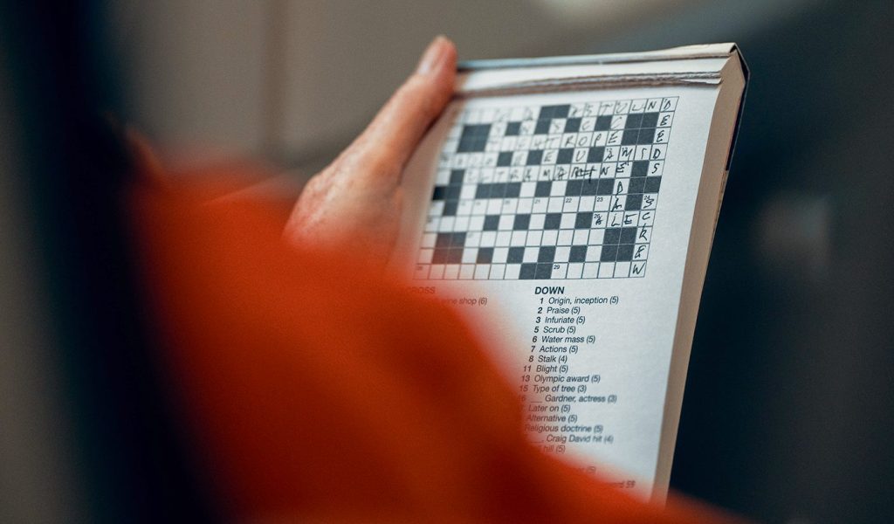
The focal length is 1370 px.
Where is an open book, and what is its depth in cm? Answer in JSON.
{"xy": [582, 237], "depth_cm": 56.1}
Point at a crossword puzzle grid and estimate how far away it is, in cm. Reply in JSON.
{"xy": [547, 192], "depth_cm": 58.0}
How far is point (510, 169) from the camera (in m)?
0.59
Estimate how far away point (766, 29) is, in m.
0.81
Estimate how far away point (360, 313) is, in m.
0.42
